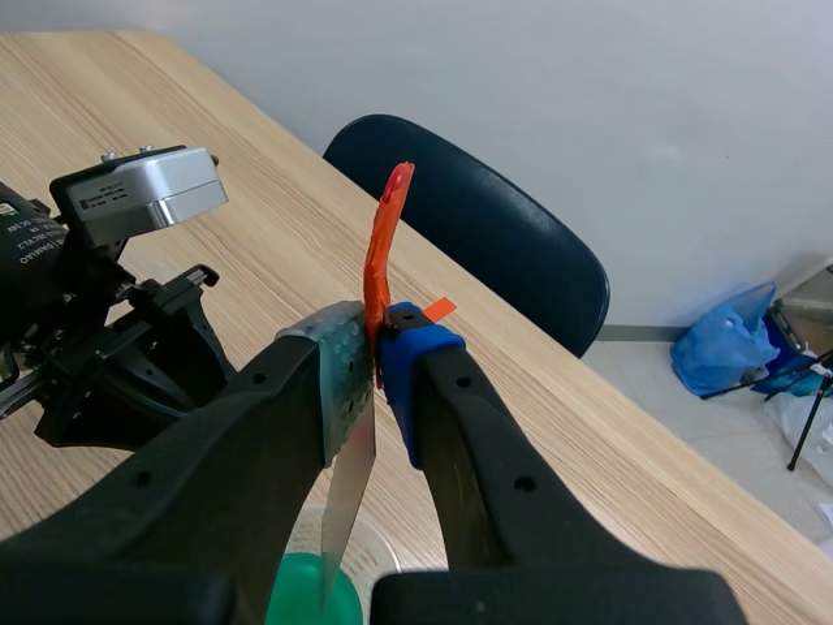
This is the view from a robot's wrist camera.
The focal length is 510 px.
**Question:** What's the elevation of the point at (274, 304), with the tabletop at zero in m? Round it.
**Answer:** 0.00

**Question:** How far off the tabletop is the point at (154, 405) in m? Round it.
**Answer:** 0.14

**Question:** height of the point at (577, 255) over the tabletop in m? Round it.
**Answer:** 0.07

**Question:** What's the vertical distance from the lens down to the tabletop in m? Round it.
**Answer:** 0.37

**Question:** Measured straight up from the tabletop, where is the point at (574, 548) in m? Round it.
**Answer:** 0.32

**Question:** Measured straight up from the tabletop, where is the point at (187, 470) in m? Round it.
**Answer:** 0.30

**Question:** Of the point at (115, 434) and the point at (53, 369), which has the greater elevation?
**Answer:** point at (53, 369)

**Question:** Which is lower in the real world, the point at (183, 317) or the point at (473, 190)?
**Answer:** point at (473, 190)

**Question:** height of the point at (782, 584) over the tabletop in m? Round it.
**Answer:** 0.00

